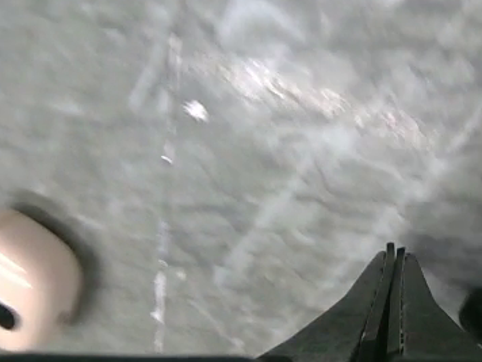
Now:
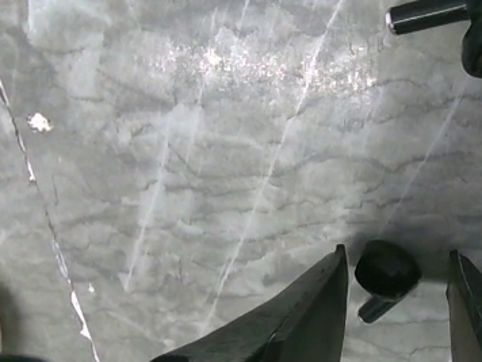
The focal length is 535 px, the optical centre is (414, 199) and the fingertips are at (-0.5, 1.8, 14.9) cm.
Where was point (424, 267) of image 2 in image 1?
out of view
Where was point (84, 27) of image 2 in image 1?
[274, 37]
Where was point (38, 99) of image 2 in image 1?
[203, 89]
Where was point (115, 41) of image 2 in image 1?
[298, 55]
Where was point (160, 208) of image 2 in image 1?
[281, 213]
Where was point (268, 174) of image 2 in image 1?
[399, 204]
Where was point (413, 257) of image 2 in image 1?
out of view
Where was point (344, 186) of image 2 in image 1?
[470, 231]
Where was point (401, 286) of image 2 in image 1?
out of view
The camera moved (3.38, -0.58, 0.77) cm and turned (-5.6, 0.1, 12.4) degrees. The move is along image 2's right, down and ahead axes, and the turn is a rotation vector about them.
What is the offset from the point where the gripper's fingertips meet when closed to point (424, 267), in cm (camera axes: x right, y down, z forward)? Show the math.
Match in image 1: out of view, so can't triangulate
Depth ~ 15.2 cm
Right of the camera = (x - centre x) * depth / focal length = (424 - 414) * 15.2 / 535 = 0.3 cm
Down from the camera = (y - centre y) * depth / focal length = (267 - 199) * 15.2 / 535 = 1.9 cm
Offset = (right, down, depth) - fingertips = (0.3, 1.9, 15.2) - (-0.5, 1.8, 14.9) = (0.8, 0.1, 0.3) cm
Between the fingers? yes
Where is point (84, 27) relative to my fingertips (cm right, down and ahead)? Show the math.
Match in image 1: (274, 37)
Lens distortion: small
Corrected for the turn = (274, 37) rotated by (5.6, -0.1, -12.4) degrees = (230, 14)
Parallax in x = 230 - 84 = 146 px
Pixels from centre = 230 - 414 = -184 px
Depth = (focal length * move right - pixels from centre * move ahead) / parallax = (535 * 3.38 - (-184) * 0.77) / 146 = (1808.3 - (-141.68)) / 146 = 1949.98 / 146 = 13.4 cm
Right of the camera = (x - centre x) * depth / focal length = (84 - 414) * 13.4 / 535 = -8.3 cm
Down from the camera = (y - centre y) * depth / focal length = (27 - 199) * 13.4 / 535 = -4.3 cm
Offset = (right, down, depth) - fingertips = (-8.3, -4.3, 13.4) - (-0.5, 1.8, 14.9) = (-7.8, -6.1, -1.5) cm
Between the fingers? no
